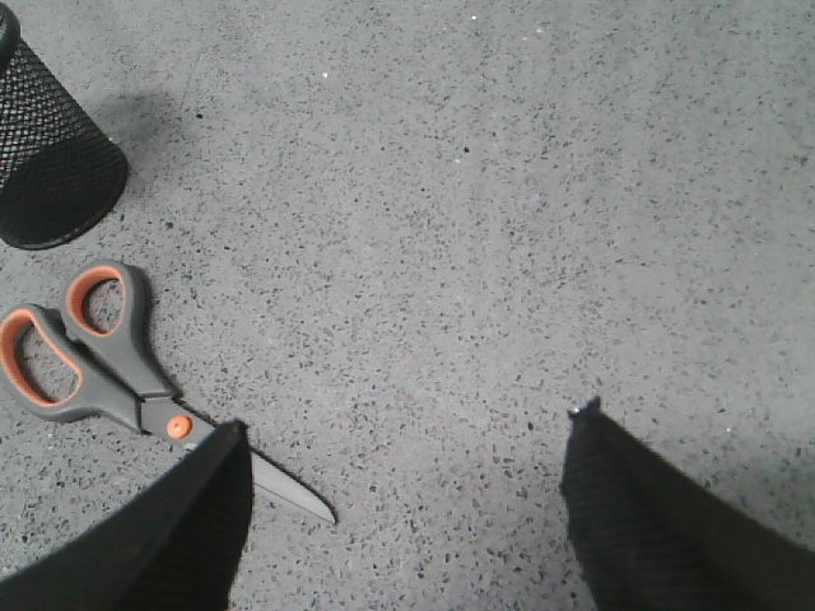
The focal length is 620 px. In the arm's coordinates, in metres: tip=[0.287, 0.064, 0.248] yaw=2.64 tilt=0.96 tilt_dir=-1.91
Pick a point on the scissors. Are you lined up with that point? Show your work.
Scissors: at (122, 385)
Spot straight below the gripper: (499, 574)
Error right in the image ≈ -0.161 m
Error up in the image ≈ 0.088 m
Image right, in the arm's axes = (cos(yaw), sin(yaw)) = (cos(2.64), sin(2.64)) = (-0.877, 0.481)
Image up, in the arm's axes = (-sin(yaw), cos(yaw)) = (-0.481, -0.877)
Move = error right · image right + error up · image up = -0.161 · (-0.877, 0.481) + 0.088 · (-0.481, -0.877) = (0.099, -0.155) m
New position = tip + move = (0.287, 0.064) + (0.099, -0.155) = (0.386, -0.091) m
Length of the move = √(0.099² + (-0.155)²) = 0.184 m
Lined up (within 0.02 m)? 0.184 ≥ 0.02, so no
